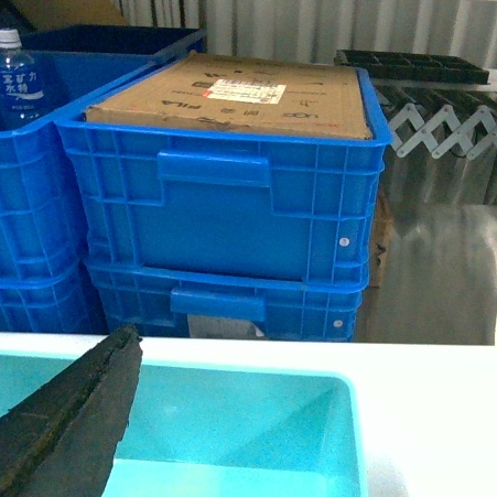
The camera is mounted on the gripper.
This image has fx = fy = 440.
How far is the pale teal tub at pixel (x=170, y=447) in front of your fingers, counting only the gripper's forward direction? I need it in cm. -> 12.9 centimetres
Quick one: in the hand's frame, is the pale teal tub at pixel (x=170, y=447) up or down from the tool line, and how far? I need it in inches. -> 8.9 inches down
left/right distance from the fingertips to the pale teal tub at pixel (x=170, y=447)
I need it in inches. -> 3.7 inches to the left
